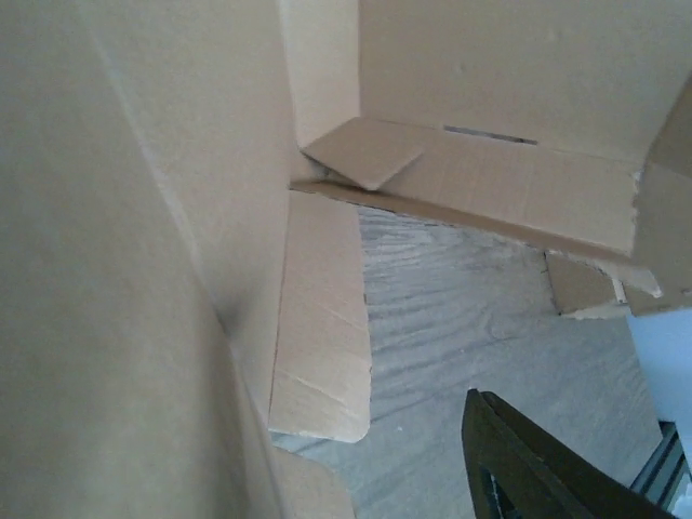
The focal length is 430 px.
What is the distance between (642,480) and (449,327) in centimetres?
37.6

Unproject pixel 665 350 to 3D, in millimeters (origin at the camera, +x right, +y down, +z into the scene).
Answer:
(462, 129, 614)

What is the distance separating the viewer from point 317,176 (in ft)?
0.913

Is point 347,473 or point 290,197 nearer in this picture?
point 347,473

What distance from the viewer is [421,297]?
12.18 inches

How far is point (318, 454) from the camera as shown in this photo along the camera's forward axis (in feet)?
0.721

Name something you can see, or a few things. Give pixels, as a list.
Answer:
- box panel [161, 217]

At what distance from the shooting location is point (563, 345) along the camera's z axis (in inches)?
17.49

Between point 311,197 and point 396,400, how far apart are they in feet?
0.454

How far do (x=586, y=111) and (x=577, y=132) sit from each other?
0.038 feet

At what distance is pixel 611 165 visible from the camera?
0.756 feet

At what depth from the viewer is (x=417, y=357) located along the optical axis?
11.44 inches

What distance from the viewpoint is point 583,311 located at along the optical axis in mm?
448

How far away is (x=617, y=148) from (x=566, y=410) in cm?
28.4

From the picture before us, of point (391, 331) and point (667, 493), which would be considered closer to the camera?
point (391, 331)

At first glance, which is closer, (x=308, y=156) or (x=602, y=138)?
(x=602, y=138)

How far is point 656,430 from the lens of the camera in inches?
22.33

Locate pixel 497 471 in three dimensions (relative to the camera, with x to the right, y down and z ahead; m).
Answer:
(0.026, 0.037, 0.074)
